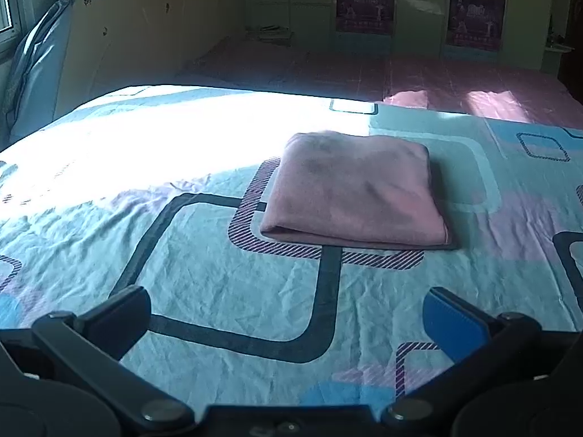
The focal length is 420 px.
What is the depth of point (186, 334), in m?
0.40
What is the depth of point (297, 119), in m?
0.85
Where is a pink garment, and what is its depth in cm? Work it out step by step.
Location: (355, 191)
Edges: (273, 184), (433, 197)
Span in the image = sqrt((433 - 273)^2 + (197 - 184)^2) = 161 px
Actual span: about 21.5 cm
Distance from the camera = focal length * actual span / span in the image = 420 * 21.5 / 161 = 56.1 cm
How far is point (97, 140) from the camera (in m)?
0.74
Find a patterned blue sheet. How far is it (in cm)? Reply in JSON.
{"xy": [72, 236], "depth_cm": 50.8}
